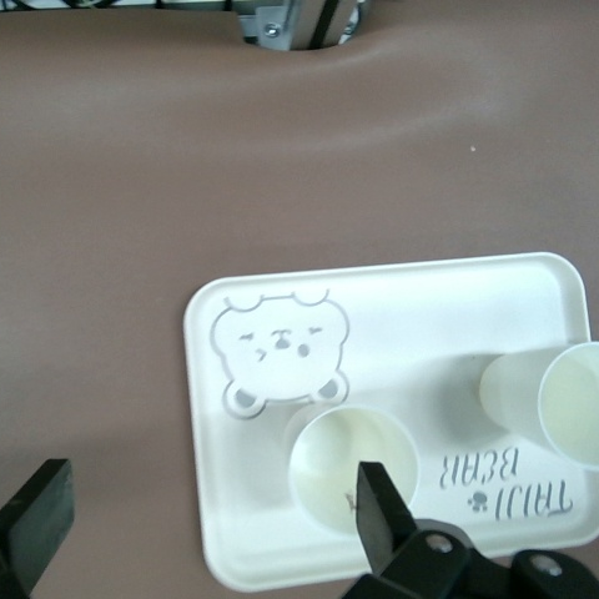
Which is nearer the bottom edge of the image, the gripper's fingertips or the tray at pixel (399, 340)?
the gripper's fingertips
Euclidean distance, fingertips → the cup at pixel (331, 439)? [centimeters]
21.0
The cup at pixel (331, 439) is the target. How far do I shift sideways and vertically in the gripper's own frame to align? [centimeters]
right by 7.4; down by 5.4
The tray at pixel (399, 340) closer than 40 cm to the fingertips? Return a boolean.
true
